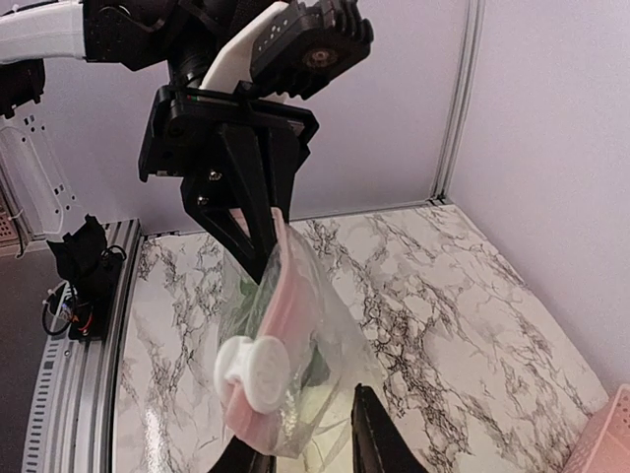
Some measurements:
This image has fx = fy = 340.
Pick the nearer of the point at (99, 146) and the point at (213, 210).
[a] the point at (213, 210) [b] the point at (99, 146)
[a]
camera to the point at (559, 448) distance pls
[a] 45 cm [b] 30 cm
[b]
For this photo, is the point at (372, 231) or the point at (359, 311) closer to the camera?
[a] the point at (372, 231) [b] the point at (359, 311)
[b]
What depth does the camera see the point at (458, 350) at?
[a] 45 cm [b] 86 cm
[a]
